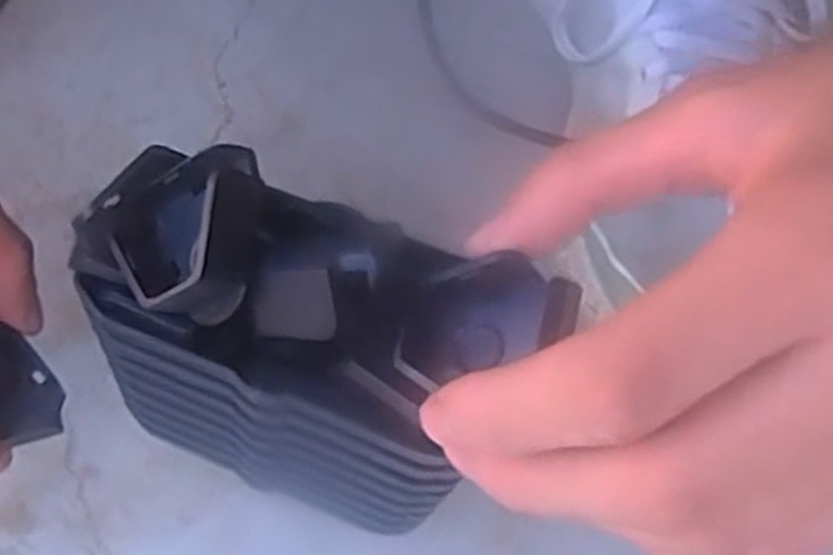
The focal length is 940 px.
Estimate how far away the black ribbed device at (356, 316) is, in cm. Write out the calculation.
Opposite edges: (123, 168), (563, 339)
Actual size ≈ 13.1 cm
Size in pixels = √((563 − 123)² + (339 − 168)²) = 472 px
Distance = focal length × actual size / size in pixels = 940 × 13.1 / 472 = 26.1 cm
